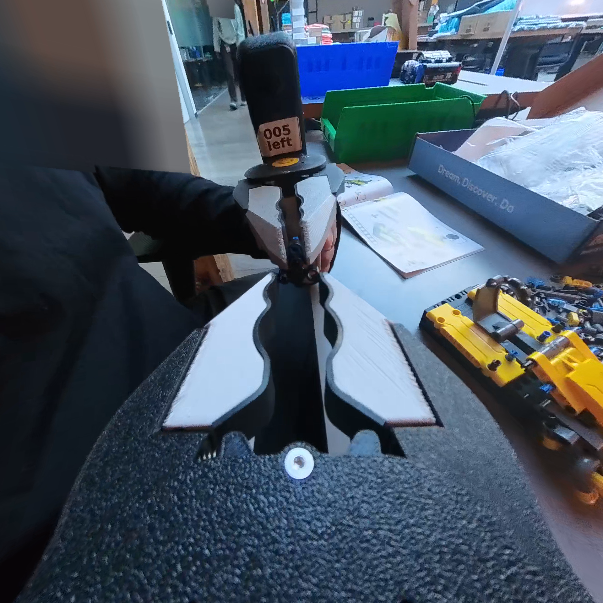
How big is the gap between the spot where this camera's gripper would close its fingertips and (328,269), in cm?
12.8

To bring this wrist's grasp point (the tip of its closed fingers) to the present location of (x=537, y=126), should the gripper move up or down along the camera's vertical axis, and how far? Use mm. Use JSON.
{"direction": "up", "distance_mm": 252}

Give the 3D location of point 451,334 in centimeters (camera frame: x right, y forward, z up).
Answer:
(11.9, 20.1, -2.7)

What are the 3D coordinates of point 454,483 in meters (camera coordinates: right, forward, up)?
(0.032, 0.052, -0.037)

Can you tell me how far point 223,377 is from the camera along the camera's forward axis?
0.244 feet

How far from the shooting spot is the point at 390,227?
1.197ft

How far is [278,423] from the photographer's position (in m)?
0.21

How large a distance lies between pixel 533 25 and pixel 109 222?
357.5 centimetres

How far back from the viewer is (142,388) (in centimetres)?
7.1

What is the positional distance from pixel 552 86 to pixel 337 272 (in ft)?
1.84

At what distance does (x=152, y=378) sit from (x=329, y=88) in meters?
0.93

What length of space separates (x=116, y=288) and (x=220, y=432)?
202 millimetres

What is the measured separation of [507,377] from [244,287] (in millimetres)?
347

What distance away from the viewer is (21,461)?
0.414 feet

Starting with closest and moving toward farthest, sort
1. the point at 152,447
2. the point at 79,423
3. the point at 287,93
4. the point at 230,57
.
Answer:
the point at 152,447 < the point at 79,423 < the point at 287,93 < the point at 230,57

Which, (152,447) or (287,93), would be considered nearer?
(152,447)

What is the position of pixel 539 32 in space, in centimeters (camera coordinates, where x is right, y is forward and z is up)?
(197.5, 210.3, 223.4)

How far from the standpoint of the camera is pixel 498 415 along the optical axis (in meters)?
0.19

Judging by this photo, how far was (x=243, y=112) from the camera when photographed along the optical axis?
4.30 meters

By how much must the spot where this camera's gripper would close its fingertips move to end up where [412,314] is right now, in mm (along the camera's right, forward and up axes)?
(114, 106, -27)

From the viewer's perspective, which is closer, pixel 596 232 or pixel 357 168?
pixel 596 232

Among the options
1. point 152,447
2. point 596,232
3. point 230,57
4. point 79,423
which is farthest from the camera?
point 230,57

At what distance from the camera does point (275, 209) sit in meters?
0.17

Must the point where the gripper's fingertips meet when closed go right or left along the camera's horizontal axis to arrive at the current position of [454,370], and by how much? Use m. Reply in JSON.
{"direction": "right", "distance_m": 0.130}

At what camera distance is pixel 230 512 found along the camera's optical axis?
0.04 m

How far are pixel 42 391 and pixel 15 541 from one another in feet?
0.22
